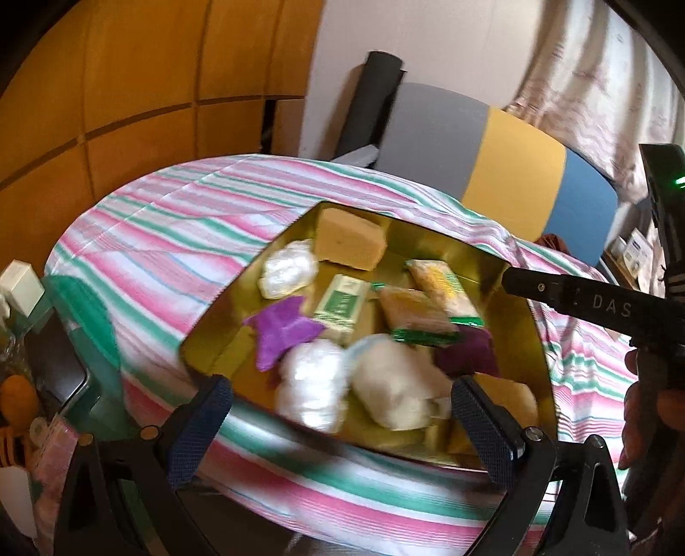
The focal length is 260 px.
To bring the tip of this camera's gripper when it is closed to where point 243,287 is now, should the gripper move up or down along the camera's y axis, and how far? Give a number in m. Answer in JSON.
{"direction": "up", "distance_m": 0.044}

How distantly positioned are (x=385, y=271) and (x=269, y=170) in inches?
14.92

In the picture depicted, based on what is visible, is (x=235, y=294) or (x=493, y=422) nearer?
(x=493, y=422)

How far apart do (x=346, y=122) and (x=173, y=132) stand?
2.454 feet

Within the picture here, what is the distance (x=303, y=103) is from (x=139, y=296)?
1322 millimetres

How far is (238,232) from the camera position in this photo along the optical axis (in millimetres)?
323

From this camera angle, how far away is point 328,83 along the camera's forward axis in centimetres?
99.4

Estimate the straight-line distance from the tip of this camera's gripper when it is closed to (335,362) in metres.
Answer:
0.034

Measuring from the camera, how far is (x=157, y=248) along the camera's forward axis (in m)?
0.275

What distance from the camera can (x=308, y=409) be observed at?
142mm

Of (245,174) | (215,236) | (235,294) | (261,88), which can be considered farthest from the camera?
(261,88)

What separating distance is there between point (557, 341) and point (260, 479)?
1.201 feet

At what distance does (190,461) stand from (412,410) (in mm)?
118

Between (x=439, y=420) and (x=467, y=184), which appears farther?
(x=467, y=184)

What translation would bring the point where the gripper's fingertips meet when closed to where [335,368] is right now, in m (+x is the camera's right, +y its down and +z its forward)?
(-0.003, 0.009, 0.030)

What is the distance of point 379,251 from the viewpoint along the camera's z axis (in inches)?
11.53

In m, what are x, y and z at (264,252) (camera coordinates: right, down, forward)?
(-0.066, -0.041, 0.221)

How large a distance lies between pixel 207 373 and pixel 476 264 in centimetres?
33.2

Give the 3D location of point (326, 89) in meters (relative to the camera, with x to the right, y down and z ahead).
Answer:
(-0.071, -1.066, 1.020)

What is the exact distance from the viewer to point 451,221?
45.9 cm

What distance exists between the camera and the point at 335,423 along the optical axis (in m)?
0.146

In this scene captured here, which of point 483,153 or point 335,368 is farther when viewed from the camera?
point 483,153

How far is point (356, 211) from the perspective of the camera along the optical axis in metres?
0.325

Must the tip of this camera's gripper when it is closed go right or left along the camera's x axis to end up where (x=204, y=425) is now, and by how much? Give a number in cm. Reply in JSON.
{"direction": "left", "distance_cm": 4.9}

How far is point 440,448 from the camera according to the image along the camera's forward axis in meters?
0.165

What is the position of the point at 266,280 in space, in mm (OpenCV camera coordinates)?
(-64, -16, 222)

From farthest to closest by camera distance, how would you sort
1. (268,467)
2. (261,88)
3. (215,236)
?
(261,88)
(215,236)
(268,467)
